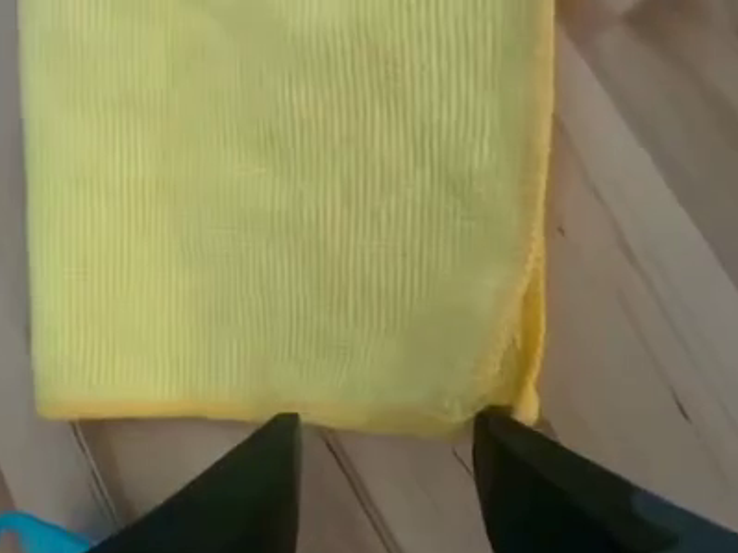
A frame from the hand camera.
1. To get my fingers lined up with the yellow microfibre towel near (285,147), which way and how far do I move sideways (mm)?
23 millimetres to the left or so.
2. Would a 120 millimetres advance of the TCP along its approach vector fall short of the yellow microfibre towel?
Nope.
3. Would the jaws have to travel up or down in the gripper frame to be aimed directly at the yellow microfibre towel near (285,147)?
Move up.
